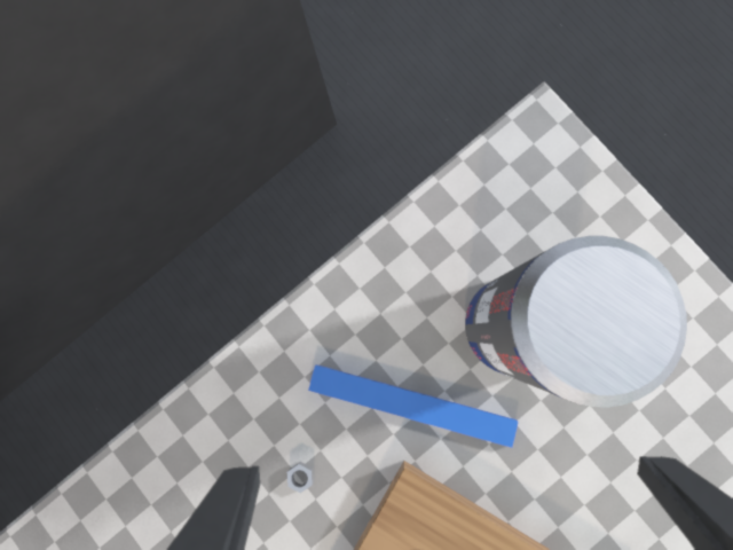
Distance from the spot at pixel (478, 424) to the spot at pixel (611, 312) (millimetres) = 140 mm
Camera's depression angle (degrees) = 83 deg
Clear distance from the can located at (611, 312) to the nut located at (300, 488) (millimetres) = 106 mm
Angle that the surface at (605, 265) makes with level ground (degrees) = 0 deg
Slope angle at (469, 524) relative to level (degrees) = 0 deg
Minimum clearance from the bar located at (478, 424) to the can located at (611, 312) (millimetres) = 22 mm
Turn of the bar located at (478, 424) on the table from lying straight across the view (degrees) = 15 deg
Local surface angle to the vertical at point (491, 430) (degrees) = 90 deg
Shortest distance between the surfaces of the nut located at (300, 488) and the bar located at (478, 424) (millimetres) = 38 mm
